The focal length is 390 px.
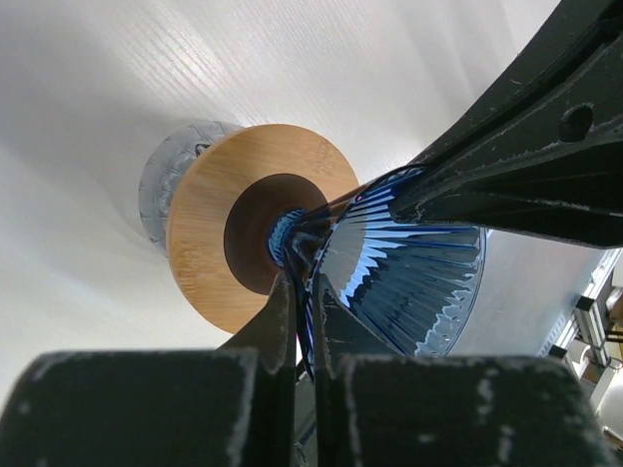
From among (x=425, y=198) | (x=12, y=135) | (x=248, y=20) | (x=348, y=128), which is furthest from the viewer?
(x=348, y=128)

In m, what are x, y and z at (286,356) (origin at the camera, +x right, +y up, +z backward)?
(-0.005, -0.023, -0.074)

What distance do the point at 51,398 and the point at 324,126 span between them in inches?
13.20

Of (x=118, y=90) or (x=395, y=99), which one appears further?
(x=395, y=99)

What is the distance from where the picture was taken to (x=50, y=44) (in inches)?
8.97

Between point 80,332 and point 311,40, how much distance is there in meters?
0.285

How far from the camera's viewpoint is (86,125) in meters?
0.246

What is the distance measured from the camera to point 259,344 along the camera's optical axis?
0.266 ft

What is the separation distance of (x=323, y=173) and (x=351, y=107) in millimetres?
148

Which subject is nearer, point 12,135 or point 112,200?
point 12,135

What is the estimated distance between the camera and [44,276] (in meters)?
0.250

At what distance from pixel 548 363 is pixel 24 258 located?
0.289m

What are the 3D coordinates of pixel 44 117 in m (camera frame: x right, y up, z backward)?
(-0.161, 0.070, -0.233)

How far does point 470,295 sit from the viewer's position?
0.187 meters

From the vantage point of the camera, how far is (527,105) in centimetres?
11.5

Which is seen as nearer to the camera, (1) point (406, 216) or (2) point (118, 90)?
(1) point (406, 216)

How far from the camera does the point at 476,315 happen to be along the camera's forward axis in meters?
0.563

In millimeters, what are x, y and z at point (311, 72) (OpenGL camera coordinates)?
(0, 136, -328)

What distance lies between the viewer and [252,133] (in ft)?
0.681

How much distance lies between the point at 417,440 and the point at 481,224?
5.38 inches

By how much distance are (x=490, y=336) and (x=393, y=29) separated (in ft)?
1.541

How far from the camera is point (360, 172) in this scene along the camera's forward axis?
383 millimetres

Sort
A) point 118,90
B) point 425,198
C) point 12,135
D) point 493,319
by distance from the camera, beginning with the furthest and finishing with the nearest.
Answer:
point 493,319 > point 118,90 > point 12,135 > point 425,198
